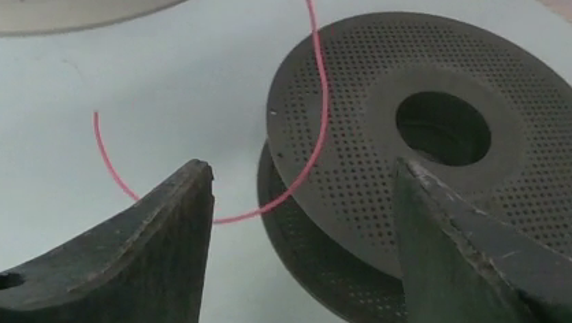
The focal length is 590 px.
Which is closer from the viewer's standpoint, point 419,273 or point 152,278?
point 152,278

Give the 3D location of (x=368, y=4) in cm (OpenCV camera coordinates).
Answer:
(7.1, -13.4, 49.1)

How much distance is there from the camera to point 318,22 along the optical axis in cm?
46.9

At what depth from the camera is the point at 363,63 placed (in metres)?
0.349

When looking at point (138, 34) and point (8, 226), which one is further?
point (138, 34)

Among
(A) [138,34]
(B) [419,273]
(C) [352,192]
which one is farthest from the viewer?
(A) [138,34]

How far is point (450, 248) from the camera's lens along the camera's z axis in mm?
91

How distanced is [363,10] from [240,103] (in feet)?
0.499

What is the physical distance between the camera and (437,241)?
100 mm

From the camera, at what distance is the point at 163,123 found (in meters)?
0.389

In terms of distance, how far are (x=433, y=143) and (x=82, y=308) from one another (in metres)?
0.303

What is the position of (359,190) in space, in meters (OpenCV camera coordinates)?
(0.036, 0.014, 0.292)

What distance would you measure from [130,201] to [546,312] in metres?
0.317

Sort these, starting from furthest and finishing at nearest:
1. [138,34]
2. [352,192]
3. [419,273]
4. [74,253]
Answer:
[138,34], [352,192], [419,273], [74,253]

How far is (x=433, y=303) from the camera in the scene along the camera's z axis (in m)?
0.104

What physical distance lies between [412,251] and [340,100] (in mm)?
214

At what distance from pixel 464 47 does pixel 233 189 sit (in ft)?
0.562

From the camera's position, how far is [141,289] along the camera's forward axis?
0.282ft

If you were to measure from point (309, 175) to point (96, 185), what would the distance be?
0.454ft

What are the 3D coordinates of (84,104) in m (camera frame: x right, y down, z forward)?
(-0.133, -0.038, 0.390)

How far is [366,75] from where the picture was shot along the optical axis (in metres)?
0.343

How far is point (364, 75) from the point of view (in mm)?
343

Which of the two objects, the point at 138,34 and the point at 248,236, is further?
the point at 138,34
